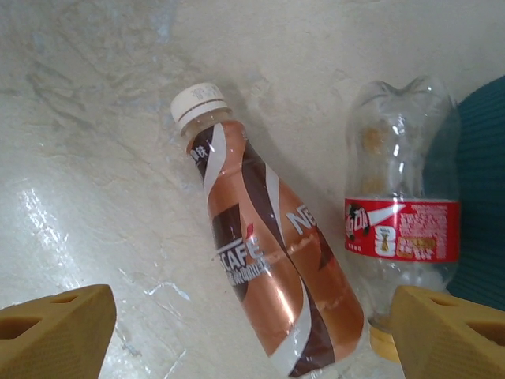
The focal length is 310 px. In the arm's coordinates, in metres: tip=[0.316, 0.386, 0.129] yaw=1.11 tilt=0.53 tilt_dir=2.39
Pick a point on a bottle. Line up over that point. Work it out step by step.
Bottle: pixel (286, 278)
Going straight down, the gripper lands at: (232, 259)
Gap right in the picture ≈ 0.026 m
Gap up in the picture ≈ -0.008 m
Picture right, in the arm's axes = (cos(yaw), sin(yaw)) = (cos(1.11), sin(1.11)) = (0.445, 0.896)
Picture up, in the arm's axes = (-sin(yaw), cos(yaw)) = (-0.896, 0.445)
Move = gap right × picture right + gap up × picture up = 0.026 × (0.445, 0.896) + (-0.008) × (-0.896, 0.445) = (0.019, 0.020) m
Target = tip + move = (0.316, 0.386) + (0.019, 0.020) = (0.335, 0.406) m
Distance to move = √(0.019² + 0.020²) = 0.028 m
Lined up to begin with (within 0.02 m)? 0.028 ≥ 0.02, so no
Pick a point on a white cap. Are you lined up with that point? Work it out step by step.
White cap: pixel (202, 98)
Going straight down, the gripper lands at: (232, 259)
Gap right in the picture ≈ -0.015 m
Gap up in the picture ≈ 0.085 m
Picture right, in the arm's axes = (cos(yaw), sin(yaw)) = (cos(1.11), sin(1.11)) = (0.445, 0.896)
Picture up, in the arm's axes = (-sin(yaw), cos(yaw)) = (-0.896, 0.445)
Move = gap right × picture right + gap up × picture up = -0.015 × (0.445, 0.896) + 0.085 × (-0.896, 0.445) = (-0.083, 0.024) m
Target = tip + move = (0.316, 0.386) + (-0.083, 0.024) = (0.233, 0.410) m
Distance to move = √((-0.083)² + 0.024²) = 0.086 m
Lined up (within 0.02 m)? 0.086 ≥ 0.02, so no
